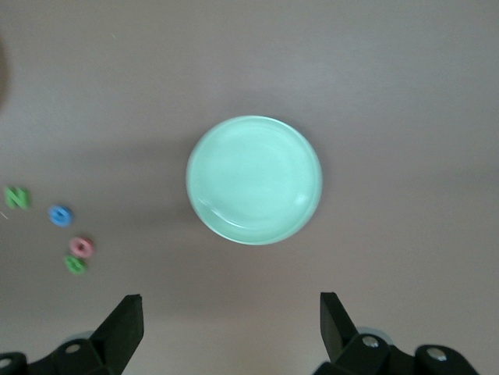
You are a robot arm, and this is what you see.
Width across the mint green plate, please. The mint green plate: about 20.1 centimetres.
